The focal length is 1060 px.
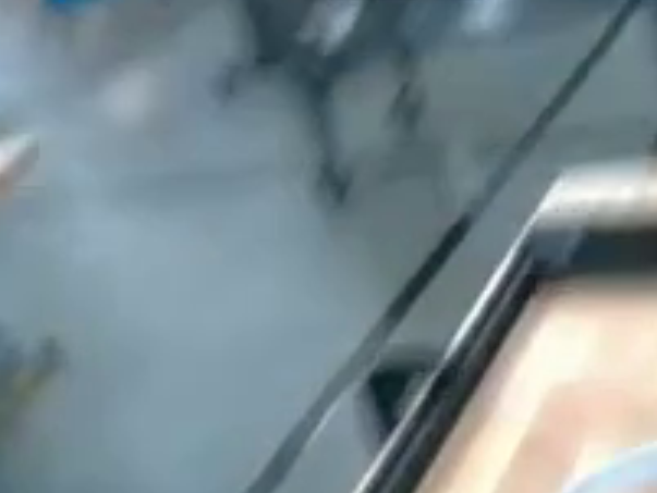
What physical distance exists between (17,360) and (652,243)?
8.862ft

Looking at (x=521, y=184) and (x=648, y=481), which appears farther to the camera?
(x=521, y=184)

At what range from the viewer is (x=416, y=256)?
113.68 inches

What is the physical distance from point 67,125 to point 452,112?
232.4cm

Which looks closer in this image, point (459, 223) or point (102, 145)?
point (459, 223)

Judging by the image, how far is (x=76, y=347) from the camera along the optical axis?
10.385ft

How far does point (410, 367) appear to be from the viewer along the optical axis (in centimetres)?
70.6

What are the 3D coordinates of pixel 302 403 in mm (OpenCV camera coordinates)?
(-57, 365, 2452)

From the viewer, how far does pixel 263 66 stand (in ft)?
16.266

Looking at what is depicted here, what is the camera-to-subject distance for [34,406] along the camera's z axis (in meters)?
2.947

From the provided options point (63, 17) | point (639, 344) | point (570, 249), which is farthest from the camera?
point (63, 17)

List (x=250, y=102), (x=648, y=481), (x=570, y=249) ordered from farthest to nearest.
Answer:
(x=250, y=102) → (x=570, y=249) → (x=648, y=481)

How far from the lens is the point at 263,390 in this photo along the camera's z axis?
2565 millimetres

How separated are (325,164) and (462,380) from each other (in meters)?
2.787

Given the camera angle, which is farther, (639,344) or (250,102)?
(250,102)

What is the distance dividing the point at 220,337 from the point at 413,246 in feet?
1.913

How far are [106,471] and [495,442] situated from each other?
6.586 ft

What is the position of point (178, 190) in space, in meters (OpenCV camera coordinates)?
(-0.542, -0.192, 4.057)

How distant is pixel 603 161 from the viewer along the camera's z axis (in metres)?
2.987

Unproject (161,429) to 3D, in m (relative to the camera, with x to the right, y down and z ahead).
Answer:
(-0.399, 0.447, 2.588)

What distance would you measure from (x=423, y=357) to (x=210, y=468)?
172.9 centimetres

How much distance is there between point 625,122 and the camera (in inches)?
125.08

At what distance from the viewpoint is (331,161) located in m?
3.455
